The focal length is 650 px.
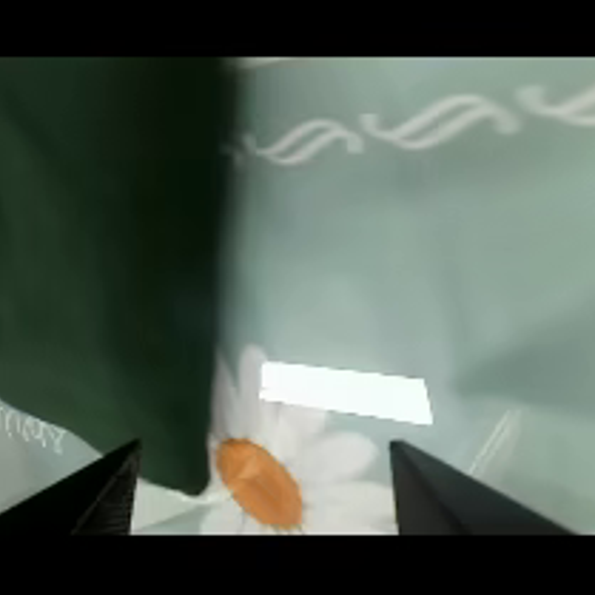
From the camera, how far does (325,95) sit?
17.0cm

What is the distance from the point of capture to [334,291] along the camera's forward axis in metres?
0.197

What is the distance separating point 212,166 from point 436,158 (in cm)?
7.3

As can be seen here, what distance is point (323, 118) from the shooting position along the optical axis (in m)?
0.173

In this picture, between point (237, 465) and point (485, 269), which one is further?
point (237, 465)

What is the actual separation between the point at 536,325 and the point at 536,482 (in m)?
0.050

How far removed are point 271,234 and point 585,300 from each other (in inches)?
3.52

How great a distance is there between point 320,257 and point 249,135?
0.134 ft

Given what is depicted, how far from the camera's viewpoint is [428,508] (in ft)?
0.537

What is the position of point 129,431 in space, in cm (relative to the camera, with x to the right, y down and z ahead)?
(-7.9, 6.3, 30.2)

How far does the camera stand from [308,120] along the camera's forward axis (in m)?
0.176

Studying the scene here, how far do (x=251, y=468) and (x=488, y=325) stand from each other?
12.9 centimetres

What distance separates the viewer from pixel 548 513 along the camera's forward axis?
7.35 inches

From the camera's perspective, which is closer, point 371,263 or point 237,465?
point 371,263

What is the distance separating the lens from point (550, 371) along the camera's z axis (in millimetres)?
167

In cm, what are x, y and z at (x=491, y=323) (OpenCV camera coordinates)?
(5.0, 0.7, 17.1)

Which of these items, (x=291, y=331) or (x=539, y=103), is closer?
(x=539, y=103)

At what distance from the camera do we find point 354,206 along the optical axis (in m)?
0.179

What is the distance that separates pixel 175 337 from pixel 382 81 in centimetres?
13.1

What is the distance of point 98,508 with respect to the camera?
0.150 meters

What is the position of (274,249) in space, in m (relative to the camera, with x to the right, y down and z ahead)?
(-0.007, -0.015, 0.203)
